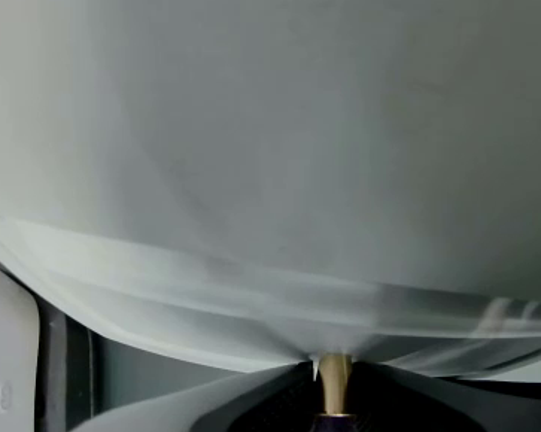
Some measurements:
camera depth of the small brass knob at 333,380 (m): 0.077
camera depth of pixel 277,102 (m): 0.041
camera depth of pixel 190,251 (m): 0.063
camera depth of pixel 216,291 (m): 0.071
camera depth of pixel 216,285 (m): 0.069
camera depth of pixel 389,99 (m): 0.036
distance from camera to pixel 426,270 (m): 0.052
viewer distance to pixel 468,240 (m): 0.045
